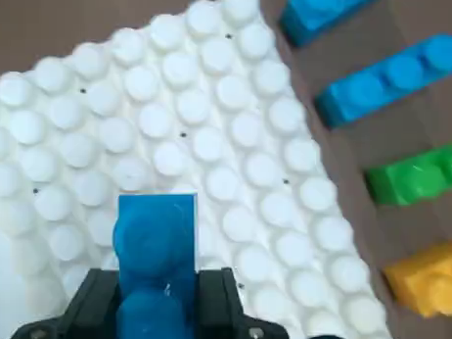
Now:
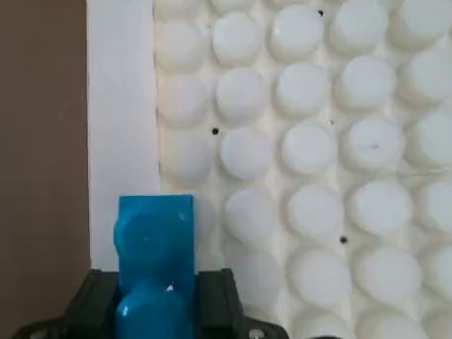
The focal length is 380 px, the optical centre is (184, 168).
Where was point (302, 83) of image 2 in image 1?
[78, 147]
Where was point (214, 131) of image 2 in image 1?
[35, 192]
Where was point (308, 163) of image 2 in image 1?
[95, 198]
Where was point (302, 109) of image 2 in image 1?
[83, 163]
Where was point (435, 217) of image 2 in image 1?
hidden
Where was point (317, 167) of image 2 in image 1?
[101, 198]
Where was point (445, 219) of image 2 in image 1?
hidden
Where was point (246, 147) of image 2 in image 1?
[53, 199]
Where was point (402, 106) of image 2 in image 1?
[148, 141]
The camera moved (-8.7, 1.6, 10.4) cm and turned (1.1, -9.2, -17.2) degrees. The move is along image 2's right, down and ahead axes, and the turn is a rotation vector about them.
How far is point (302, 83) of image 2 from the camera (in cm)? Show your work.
Match in image 1: (78, 147)
Lens distortion: small
Corrected for the turn = (78, 147) rotated by (-1.1, 9.2, 17.2) degrees = (150, 134)
Parallax in x = 150 - 302 = -152 px
Pixels from centre = 150 - 184 = -34 px
Depth = (focal length · move right - pixels from centre · move ahead) / parallax = (380 · (-8.7) - (-34) · 10.4) / (-152) = (-3306 - (-353.6)) / (-152) = -2952.4 / (-152) = 19.4 cm
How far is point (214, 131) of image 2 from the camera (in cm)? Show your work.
Match in image 1: (35, 192)
Lens distortion: small
Corrected for the turn = (35, 192) rotated by (-1.1, 9.2, 17.2) degrees = (99, 164)
Parallax in x = 99 - 214 = -115 px
Pixels from centre = 99 - 184 = -85 px
Depth = (focal length · move right - pixels from centre · move ahead) / parallax = (380 · (-8.7) - (-85) · 10.4) / (-115) = (-3306 - (-884)) / (-115) = -2422 / (-115) = 21.1 cm
